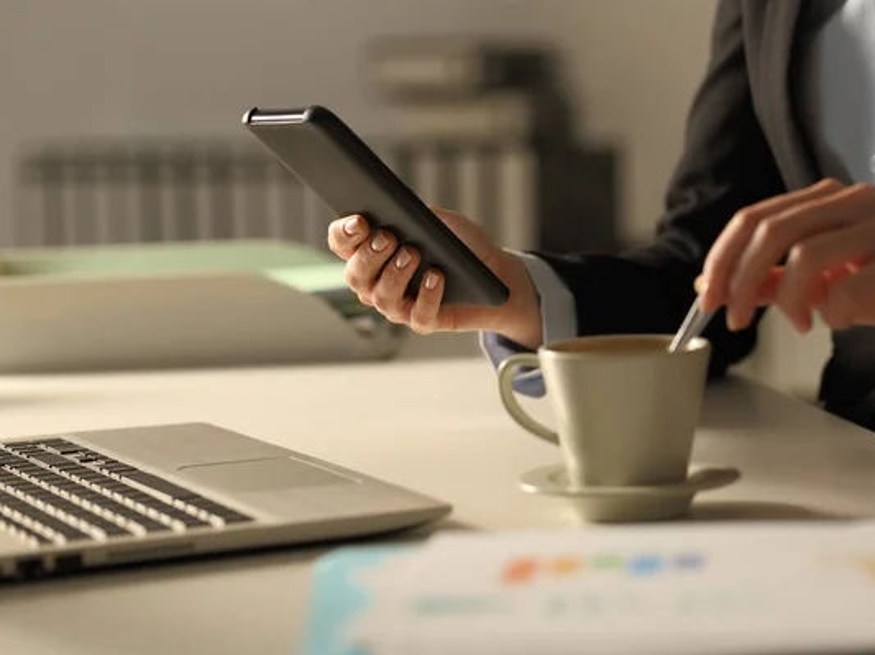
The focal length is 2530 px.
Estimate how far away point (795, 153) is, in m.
2.191
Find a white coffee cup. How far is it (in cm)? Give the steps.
Position in the image: (618, 406)
Endpoints: (499, 386), (700, 417)
Apparent span = sqrt((700 - 499)^2 + (417 - 386)^2) = 203 px
Actual span: about 12.9 cm
Distance = focal length * actual span / apparent span = 2530 * 12.9 / 203 = 160.8 cm
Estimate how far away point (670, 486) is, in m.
1.603
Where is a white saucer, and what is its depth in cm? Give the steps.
Position in the image: (627, 496)
Endpoints: (521, 488), (736, 480)
Apparent span = sqrt((736 - 521)^2 + (488 - 480)^2) = 215 px
Actual span: about 13.6 cm
Distance = focal length * actual span / apparent span = 2530 * 13.6 / 215 = 160.0 cm
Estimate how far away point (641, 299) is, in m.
2.178
